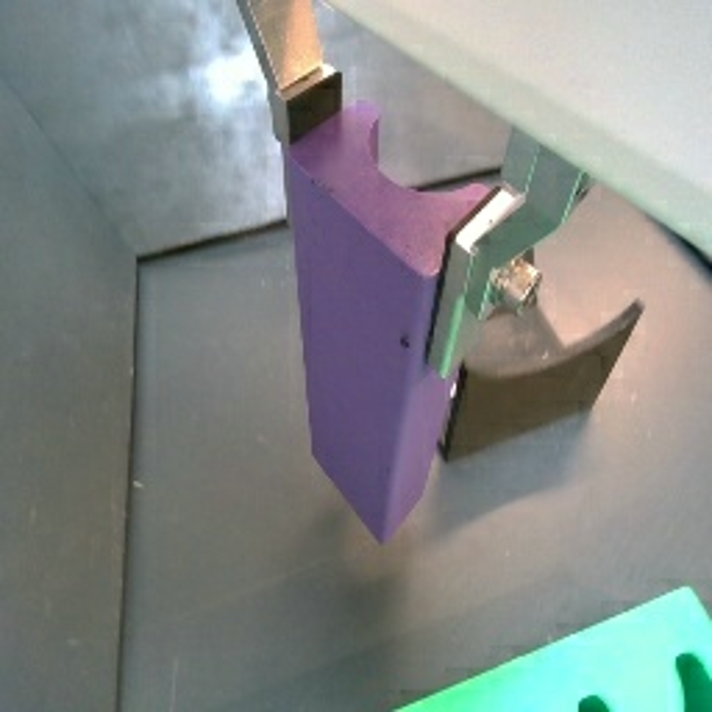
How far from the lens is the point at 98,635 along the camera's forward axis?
0.750 feet

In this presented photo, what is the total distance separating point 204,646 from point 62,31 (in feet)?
1.308

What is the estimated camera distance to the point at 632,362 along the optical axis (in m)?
0.336

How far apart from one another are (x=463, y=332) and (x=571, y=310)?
28.5cm

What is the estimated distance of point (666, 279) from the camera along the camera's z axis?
1.256 feet

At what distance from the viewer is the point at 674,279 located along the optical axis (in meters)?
0.383

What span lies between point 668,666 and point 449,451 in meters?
0.135

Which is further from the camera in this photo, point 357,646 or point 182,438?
point 182,438

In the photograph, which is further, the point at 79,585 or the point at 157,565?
the point at 157,565

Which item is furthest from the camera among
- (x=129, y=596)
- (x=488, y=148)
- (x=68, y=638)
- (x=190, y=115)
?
(x=488, y=148)

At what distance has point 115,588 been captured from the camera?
0.809ft

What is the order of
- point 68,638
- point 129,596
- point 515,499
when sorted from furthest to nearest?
1. point 515,499
2. point 129,596
3. point 68,638

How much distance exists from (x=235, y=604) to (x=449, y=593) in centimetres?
12.5

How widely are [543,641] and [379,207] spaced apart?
0.698ft

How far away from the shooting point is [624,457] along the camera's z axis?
0.295m

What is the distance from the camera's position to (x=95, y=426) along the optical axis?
284mm

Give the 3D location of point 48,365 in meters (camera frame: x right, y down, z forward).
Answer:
(-0.193, 0.003, 0.278)

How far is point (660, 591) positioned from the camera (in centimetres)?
25.2

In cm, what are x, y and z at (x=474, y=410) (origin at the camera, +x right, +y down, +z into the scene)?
(7.8, 2.4, 26.7)

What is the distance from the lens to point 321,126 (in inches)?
5.79

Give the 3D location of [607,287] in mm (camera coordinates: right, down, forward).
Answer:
(228, -47, 378)

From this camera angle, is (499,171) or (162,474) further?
(499,171)

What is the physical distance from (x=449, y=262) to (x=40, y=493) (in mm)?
244
